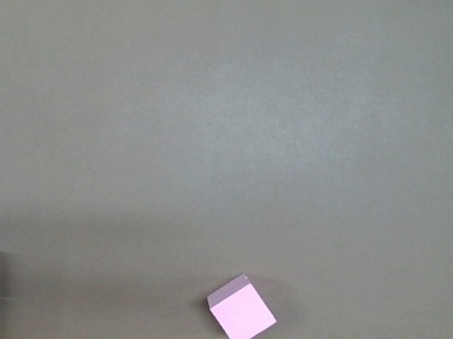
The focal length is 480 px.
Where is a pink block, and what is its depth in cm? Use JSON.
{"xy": [238, 307], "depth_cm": 57.8}
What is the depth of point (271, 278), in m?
0.636
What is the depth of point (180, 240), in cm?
63.2
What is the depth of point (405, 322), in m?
0.638
